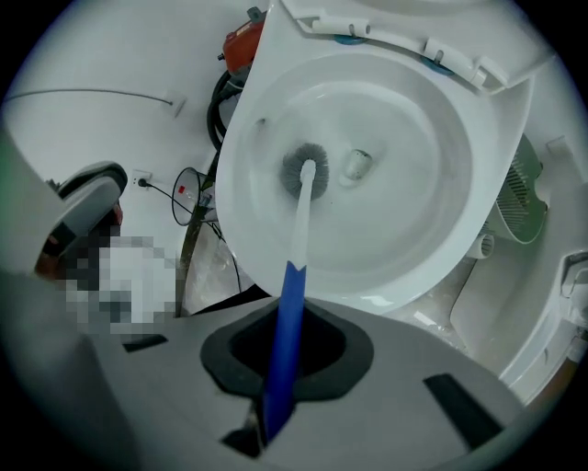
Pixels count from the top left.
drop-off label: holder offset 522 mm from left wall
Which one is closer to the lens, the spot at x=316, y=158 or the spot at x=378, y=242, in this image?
The spot at x=378, y=242.
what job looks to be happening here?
scrubbing a toilet bowl
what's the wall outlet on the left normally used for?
It supplies electricity to things plugged into it.
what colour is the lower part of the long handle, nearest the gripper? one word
blue
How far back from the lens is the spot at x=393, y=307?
4.9 inches.
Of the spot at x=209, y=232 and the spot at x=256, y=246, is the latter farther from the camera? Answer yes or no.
No.
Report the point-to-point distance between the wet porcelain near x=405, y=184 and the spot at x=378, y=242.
4.7 inches.
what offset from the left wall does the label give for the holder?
522 mm
